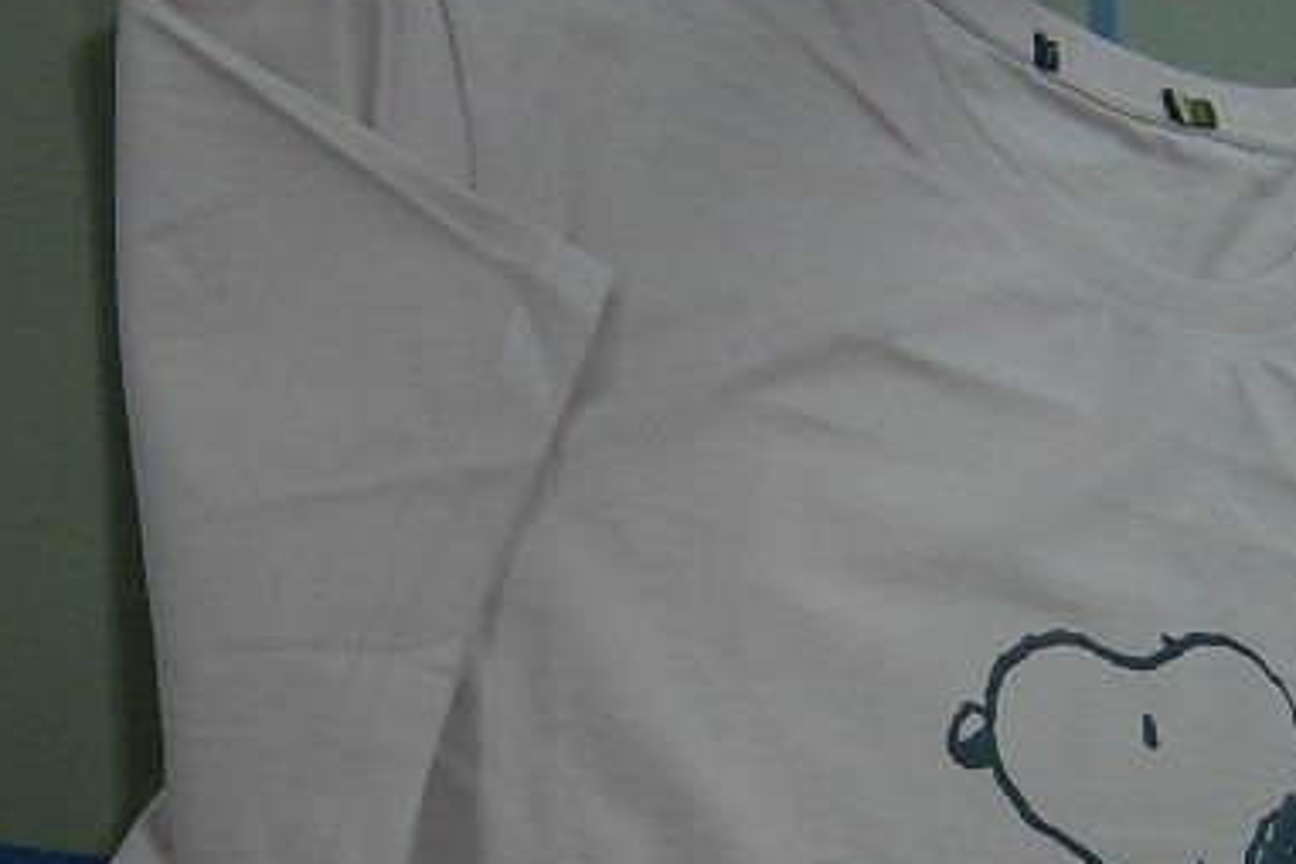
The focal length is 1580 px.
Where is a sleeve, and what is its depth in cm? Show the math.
Position in the image: (352, 335)
Opposite edges: (135, 438), (562, 405)
Span in pixels = sqrt((562 - 135)^2 + (438 - 405)^2) = 428 px
Actual span: about 9.2 cm
Distance from the camera = focal length * actual span / span in pixels = 1580 * 9.2 / 428 = 34.0 cm
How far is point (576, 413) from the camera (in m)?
0.352
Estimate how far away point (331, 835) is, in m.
0.283
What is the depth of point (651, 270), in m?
0.371
